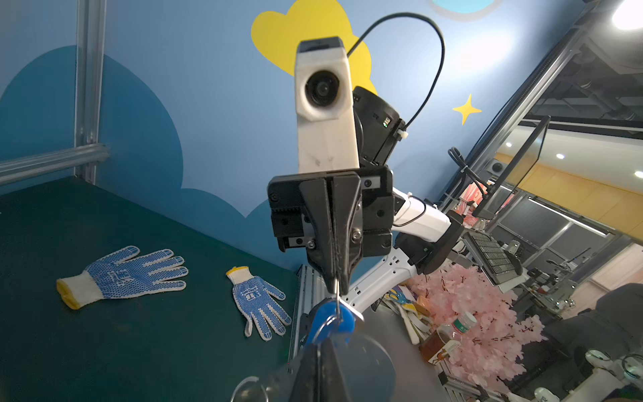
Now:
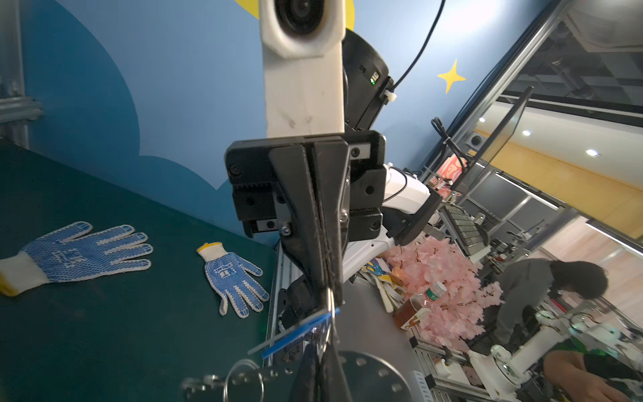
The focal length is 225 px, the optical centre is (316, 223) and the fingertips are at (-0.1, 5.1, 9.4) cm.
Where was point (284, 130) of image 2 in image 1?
[312, 167]
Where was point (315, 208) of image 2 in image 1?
[330, 224]
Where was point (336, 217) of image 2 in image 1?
[345, 230]
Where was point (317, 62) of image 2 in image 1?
[335, 121]
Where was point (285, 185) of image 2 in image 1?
[310, 208]
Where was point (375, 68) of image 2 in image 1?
[386, 115]
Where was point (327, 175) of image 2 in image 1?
[341, 200]
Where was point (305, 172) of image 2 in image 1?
[324, 198]
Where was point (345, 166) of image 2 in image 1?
[356, 193]
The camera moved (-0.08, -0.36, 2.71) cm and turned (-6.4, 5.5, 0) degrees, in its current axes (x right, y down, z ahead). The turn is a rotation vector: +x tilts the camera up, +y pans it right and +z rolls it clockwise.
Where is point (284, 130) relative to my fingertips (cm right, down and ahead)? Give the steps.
In image 1: (312, 167)
Lens distortion: small, but non-square pixels can throw off triangulation
Depth ≈ 13.3 cm
Right of the camera ≈ -1.9 cm
Down from the camera ≈ -5.1 cm
Offset = (right, down, depth) - fingertips = (-1.9, -5.1, 13.3) - (-0.1, 5.1, 9.4) = (-1.8, -10.2, 3.9) cm
Between the fingers? no
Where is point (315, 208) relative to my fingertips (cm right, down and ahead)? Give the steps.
In image 1: (330, 224)
Lens distortion: small
Without the rotation = (330, 224) rotated by (6.4, -5.5, 0) degrees = (308, 199)
Shift in y = 199 - 208 = -9 px, too small to triangulate
Depth ≈ 10.6 cm
Right of the camera = (x - centre x) × depth / focal length = (315 - 316) × 10.6 / 225 = 0.0 cm
Down from the camera = (y - centre y) × depth / focal length = (208 - 223) × 10.6 / 225 = -0.7 cm
Offset = (right, down, depth) - fingertips = (0.0, -0.7, 10.6) - (-0.1, 5.1, 9.4) = (0.1, -5.8, 1.2) cm
Between the fingers? no
